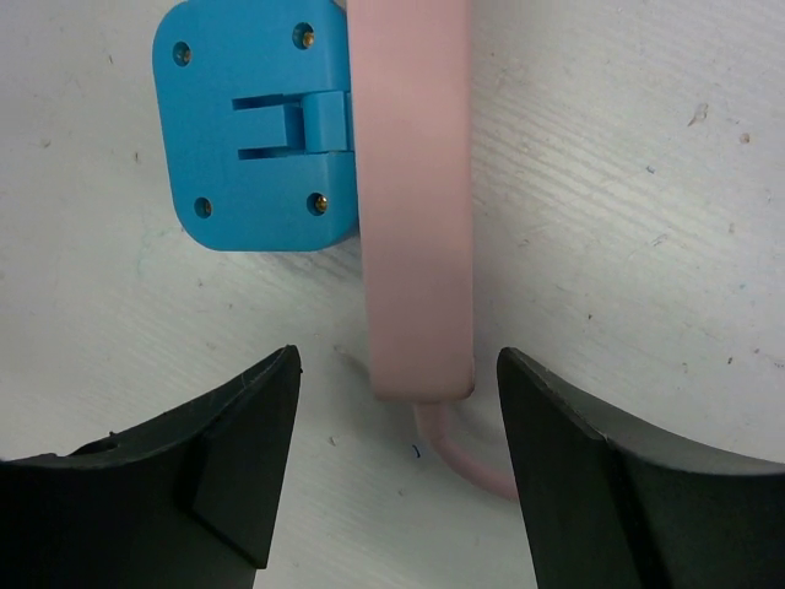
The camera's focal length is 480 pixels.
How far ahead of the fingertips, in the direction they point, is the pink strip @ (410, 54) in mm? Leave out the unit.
30

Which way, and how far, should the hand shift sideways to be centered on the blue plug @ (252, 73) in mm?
36 left

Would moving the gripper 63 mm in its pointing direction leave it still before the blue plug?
No

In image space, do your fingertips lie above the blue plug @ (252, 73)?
No

